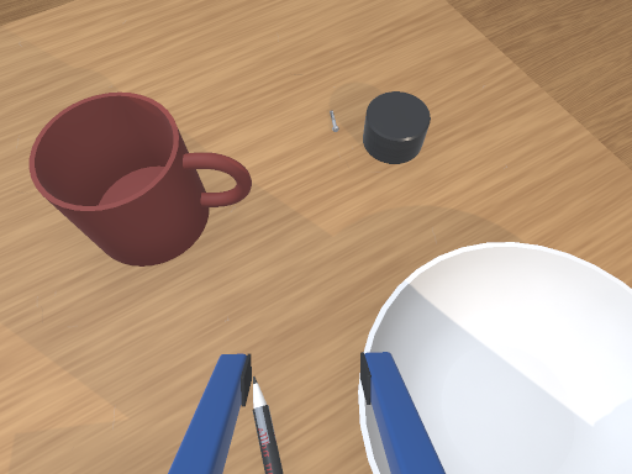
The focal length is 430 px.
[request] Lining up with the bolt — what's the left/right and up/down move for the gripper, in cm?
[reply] Right 2.3 centimeters / up 9.9 centimeters.
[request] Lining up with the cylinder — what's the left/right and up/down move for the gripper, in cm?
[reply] Right 6.5 centimeters / up 9.2 centimeters.
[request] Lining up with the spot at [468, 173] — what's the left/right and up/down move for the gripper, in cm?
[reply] Right 12.4 centimeters / up 5.9 centimeters.
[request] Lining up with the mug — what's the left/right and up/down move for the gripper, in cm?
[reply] Left 13.3 centimeters / up 6.7 centimeters.
